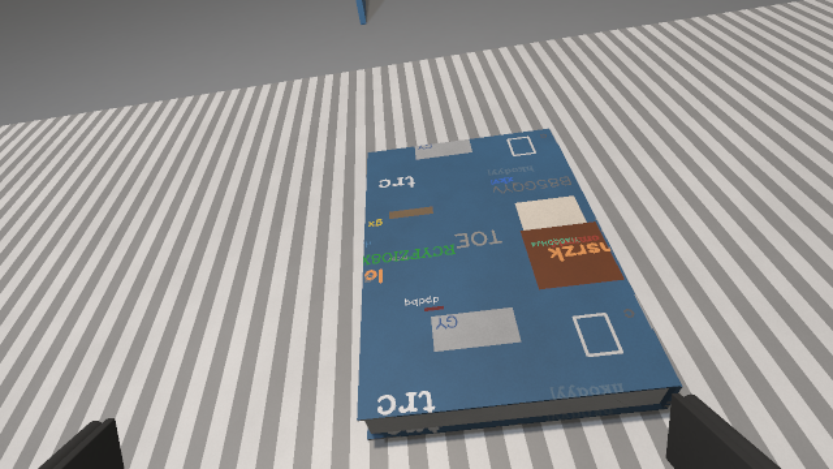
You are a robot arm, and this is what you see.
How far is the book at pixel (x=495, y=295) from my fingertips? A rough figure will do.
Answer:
0.11 m
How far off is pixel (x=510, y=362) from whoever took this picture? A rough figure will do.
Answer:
0.17 m
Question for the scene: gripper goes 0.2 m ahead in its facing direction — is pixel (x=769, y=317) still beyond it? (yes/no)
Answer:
no
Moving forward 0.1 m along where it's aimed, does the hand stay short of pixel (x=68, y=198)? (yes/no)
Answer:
yes
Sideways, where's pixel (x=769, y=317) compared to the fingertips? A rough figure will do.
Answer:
right 0.16 m
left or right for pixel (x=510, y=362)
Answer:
right
